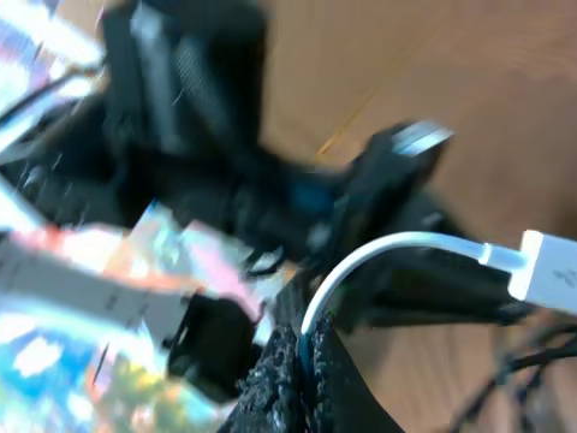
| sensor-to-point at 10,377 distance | 114.2 cm |
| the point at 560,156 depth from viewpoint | 32.7 cm |
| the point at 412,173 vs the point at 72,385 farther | the point at 72,385 |
